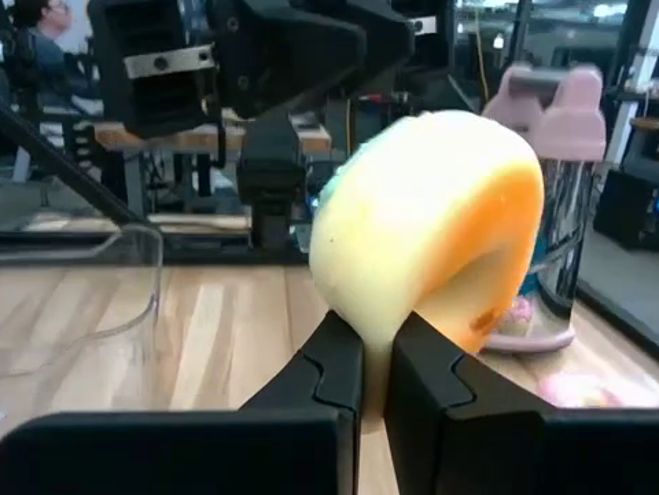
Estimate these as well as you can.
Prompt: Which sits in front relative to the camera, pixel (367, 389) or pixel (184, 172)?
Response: Pixel (367, 389)

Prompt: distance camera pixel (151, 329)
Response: Approximately 431 millimetres

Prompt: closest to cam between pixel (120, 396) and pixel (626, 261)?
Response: Pixel (120, 396)

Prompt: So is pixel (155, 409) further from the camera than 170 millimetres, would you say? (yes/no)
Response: Yes

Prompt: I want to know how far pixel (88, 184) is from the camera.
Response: Approximately 505 millimetres

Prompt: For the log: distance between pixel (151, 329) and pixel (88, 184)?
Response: Approximately 196 millimetres

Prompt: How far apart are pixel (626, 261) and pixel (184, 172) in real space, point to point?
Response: Approximately 2897 millimetres

